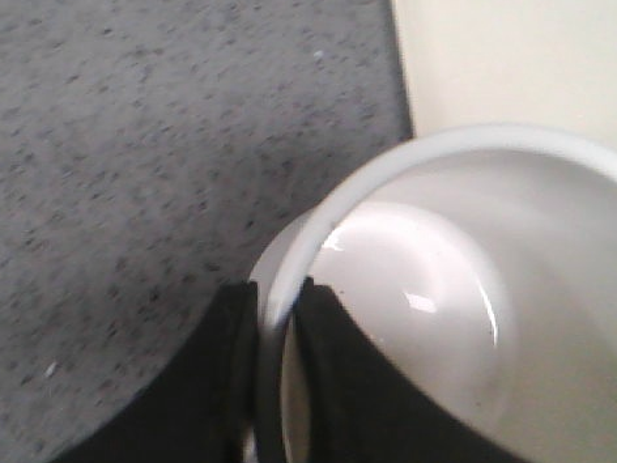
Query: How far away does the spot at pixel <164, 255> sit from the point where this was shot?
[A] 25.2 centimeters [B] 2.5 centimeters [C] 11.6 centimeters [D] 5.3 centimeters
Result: A
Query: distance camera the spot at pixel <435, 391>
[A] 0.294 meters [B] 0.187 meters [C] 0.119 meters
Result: B
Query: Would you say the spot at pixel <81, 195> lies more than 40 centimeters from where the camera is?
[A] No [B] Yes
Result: A
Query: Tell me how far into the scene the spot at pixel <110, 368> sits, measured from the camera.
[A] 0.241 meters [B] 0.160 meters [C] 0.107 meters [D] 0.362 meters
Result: A
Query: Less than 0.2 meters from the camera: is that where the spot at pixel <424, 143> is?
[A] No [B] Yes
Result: B
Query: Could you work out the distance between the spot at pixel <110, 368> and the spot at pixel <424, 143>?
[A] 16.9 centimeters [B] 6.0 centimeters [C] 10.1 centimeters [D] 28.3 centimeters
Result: A
